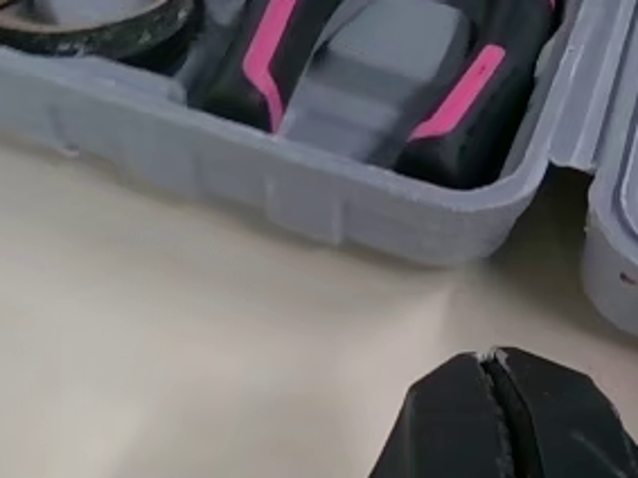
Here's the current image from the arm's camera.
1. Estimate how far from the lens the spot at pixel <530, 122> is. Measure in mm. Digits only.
141
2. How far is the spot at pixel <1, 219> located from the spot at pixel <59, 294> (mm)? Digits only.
18
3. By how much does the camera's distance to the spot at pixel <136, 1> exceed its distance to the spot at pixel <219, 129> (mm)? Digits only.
34
